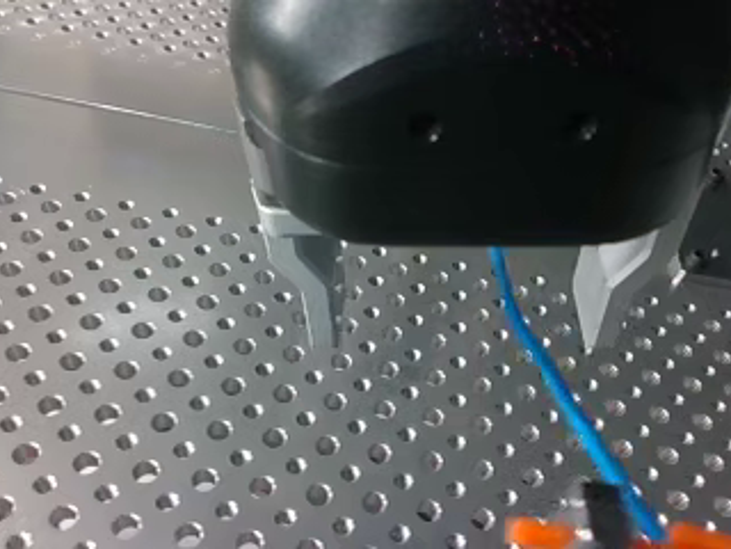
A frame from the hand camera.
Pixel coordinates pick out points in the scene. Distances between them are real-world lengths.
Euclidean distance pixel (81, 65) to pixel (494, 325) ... 274 mm
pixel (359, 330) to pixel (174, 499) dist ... 102 mm
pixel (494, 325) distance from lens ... 315 mm
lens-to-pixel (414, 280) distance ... 328 mm
